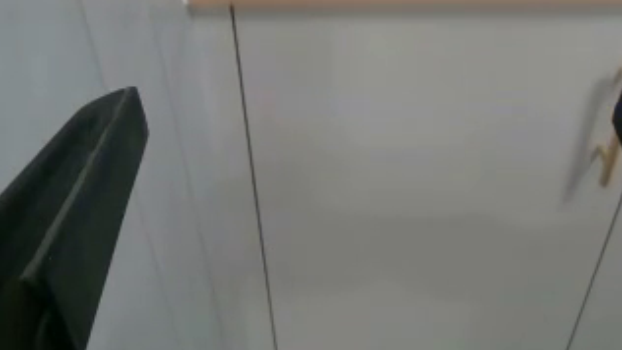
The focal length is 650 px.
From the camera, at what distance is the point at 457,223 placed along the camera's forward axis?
720 mm

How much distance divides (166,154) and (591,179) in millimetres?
450

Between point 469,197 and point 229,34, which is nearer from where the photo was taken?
point 229,34

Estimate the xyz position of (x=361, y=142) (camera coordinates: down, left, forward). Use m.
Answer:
(-0.033, -0.050, 0.635)

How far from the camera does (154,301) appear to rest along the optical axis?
18.29 inches

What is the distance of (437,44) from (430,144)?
0.393ft

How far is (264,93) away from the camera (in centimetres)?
59.2

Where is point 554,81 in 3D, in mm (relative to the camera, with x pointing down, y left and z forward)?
(-87, -225, 580)

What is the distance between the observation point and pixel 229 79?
581 mm

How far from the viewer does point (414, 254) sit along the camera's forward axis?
758 mm

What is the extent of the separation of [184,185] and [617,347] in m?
0.681

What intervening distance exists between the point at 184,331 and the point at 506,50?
367 millimetres

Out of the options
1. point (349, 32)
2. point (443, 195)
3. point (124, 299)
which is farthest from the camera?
point (443, 195)

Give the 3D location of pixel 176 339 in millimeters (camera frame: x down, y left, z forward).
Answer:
(128, 105, 516)

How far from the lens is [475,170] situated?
663 millimetres

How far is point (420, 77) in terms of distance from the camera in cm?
57.9

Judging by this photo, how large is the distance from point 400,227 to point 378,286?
110 mm

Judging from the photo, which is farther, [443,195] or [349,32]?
[443,195]

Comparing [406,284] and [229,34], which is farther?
[406,284]

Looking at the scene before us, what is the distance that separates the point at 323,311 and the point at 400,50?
40.4 cm

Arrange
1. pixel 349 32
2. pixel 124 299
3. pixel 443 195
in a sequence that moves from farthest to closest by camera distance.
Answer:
pixel 443 195, pixel 349 32, pixel 124 299

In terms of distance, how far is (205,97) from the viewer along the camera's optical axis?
59.2cm

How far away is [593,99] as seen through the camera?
595 millimetres
